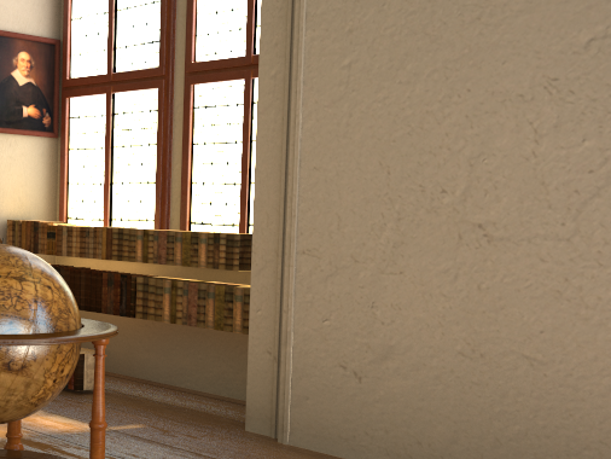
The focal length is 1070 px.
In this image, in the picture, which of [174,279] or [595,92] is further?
[174,279]

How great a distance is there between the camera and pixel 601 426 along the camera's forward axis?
229 inches

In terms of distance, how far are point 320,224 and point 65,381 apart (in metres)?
2.53

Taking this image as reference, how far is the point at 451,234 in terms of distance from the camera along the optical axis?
257 inches

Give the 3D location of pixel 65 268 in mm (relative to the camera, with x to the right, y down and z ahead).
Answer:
(-2220, 358, 9784)

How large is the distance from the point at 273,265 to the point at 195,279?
6.82 feet

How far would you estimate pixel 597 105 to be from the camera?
5.92m

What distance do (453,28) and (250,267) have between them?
9.27 feet

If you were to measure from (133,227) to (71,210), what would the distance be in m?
1.04

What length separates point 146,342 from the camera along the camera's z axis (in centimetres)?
1002

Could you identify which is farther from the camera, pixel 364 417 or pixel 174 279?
pixel 174 279

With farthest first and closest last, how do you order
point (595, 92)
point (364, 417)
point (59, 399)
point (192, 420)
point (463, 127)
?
point (59, 399) → point (192, 420) → point (364, 417) → point (463, 127) → point (595, 92)

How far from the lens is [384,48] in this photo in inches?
272

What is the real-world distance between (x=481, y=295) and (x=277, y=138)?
2047 mm

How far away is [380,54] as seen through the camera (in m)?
6.92

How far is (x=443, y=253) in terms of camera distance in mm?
6549

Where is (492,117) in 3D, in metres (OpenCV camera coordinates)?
(1.06, -0.63, 6.35)

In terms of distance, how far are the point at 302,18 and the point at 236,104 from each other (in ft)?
6.50

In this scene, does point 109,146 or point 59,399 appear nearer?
point 59,399

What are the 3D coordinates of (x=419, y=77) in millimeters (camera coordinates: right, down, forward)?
(685, -915, 6704)

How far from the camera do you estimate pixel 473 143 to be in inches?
253

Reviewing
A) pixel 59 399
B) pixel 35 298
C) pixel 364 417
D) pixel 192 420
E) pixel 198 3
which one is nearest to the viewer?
pixel 35 298

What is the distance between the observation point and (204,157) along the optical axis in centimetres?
948
